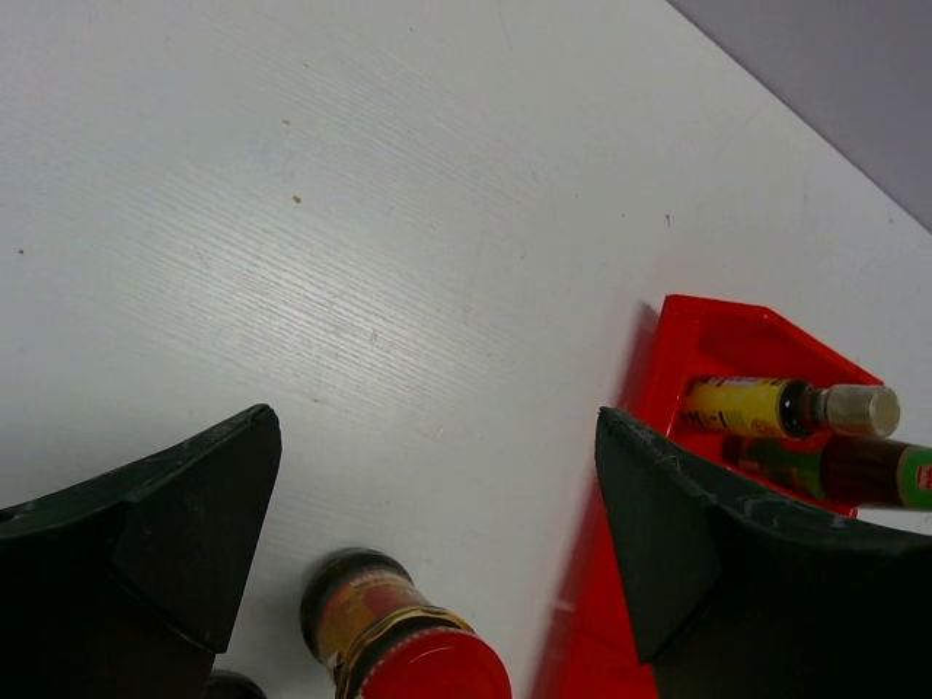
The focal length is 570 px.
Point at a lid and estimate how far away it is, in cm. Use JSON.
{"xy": [447, 663], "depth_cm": 21.8}
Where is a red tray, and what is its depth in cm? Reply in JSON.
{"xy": [720, 338], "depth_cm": 42.8}
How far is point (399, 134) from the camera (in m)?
0.361
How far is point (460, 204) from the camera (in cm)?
37.7
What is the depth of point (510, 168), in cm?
39.3
